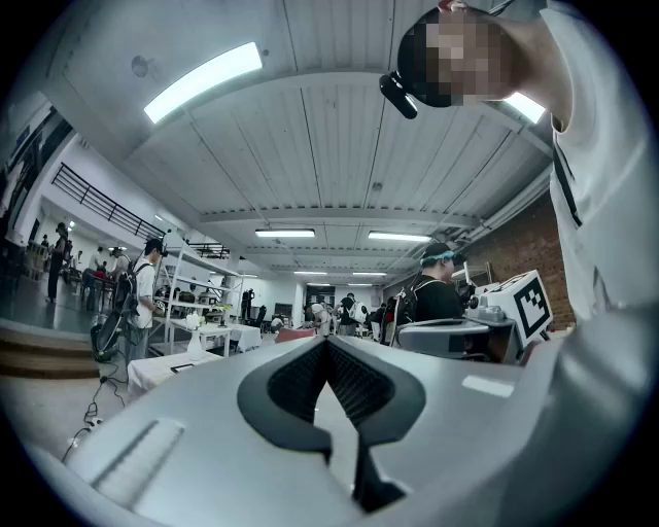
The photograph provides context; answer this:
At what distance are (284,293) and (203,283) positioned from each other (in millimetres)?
3015

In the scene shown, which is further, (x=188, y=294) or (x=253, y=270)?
(x=253, y=270)

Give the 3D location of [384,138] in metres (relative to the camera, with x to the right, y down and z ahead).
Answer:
(0.647, -1.349, 1.387)

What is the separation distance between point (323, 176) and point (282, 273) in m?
4.20

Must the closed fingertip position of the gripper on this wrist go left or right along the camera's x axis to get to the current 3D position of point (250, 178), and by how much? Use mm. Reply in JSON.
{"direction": "left", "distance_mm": 1127}

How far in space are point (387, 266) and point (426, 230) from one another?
2171 mm

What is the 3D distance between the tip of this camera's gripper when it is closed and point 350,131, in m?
1.92

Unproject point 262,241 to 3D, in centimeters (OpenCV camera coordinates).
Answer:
(-184.6, -56.4, 430.1)

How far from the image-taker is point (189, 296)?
243.9 cm

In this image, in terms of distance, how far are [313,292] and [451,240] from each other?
4.51 m

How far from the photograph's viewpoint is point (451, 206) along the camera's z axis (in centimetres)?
227.9

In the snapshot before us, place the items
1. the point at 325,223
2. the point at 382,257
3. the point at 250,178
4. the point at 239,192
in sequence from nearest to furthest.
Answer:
the point at 250,178 < the point at 239,192 < the point at 325,223 < the point at 382,257

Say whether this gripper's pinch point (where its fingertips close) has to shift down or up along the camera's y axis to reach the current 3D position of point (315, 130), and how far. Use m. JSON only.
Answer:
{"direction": "up", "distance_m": 1.447}

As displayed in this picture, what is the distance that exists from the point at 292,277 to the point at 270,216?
3.14m

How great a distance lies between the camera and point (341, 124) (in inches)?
50.45

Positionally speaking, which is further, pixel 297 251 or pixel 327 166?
pixel 297 251

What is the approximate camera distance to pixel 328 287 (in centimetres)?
558.3

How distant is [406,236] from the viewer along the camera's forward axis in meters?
2.71

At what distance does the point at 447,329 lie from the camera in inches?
5.15

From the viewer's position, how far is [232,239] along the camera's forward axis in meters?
4.07

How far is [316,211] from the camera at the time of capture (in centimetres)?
266.4

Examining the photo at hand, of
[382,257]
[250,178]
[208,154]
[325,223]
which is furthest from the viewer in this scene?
[382,257]

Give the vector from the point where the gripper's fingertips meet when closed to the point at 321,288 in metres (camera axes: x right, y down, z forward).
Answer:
(-0.152, 0.969, 5.477)

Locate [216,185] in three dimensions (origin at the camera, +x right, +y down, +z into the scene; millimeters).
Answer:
(-1800, -1243, 2113)

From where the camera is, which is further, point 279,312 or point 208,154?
point 279,312

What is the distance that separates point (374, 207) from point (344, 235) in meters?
1.21

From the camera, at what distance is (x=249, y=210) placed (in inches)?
110.23
